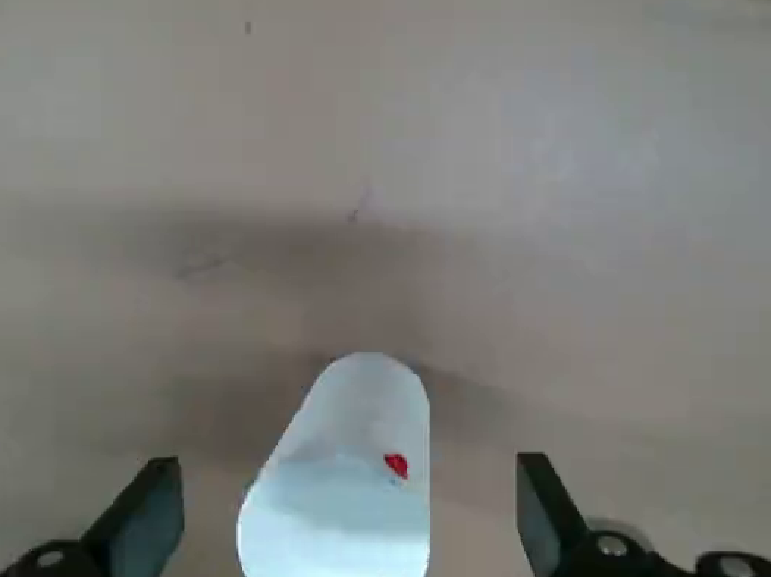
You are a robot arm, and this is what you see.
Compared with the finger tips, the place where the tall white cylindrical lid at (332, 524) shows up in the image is lower.
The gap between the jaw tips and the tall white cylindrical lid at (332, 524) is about 3 cm.
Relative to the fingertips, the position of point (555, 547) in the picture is lower.
